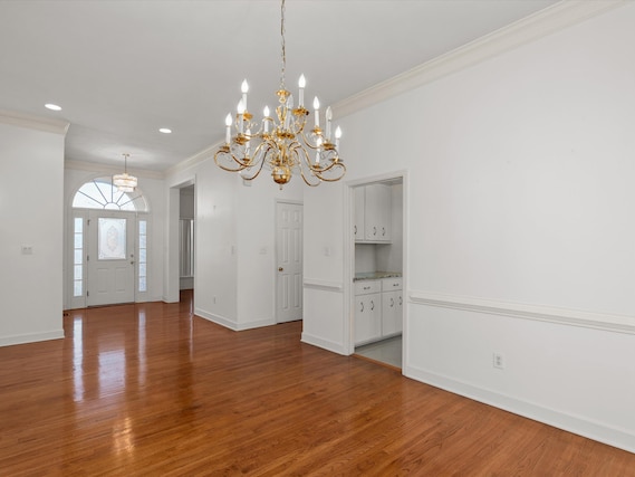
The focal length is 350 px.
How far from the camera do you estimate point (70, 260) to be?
7.19m

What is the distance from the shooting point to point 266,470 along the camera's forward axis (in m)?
2.09

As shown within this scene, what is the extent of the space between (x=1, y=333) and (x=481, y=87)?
251 inches

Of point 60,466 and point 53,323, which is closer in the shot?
point 60,466

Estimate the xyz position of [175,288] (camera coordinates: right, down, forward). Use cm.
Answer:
(-338, 119, 819)

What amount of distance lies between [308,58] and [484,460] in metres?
3.43

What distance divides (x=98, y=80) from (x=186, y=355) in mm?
3264

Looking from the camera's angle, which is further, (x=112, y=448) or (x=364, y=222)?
(x=364, y=222)

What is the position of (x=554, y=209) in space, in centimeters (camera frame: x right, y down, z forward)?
(177, -22, 270)

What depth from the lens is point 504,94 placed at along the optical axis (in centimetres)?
296

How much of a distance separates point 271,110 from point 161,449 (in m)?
3.80

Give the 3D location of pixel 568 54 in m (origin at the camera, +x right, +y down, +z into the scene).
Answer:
(1.83, -1.34, 2.63)

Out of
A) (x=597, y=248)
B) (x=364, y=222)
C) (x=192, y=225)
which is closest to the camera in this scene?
(x=597, y=248)

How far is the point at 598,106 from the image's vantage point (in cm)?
251

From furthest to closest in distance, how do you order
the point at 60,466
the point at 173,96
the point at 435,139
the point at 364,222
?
the point at 364,222
the point at 173,96
the point at 435,139
the point at 60,466

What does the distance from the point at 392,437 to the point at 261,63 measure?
3.37 m

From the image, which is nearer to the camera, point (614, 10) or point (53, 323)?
point (614, 10)

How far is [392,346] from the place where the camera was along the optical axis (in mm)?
4673

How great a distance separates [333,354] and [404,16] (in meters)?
3.54

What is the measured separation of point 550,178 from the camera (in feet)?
8.91

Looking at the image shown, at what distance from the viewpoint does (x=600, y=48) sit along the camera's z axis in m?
2.50

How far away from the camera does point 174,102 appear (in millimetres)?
4263

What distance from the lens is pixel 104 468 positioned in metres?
2.06
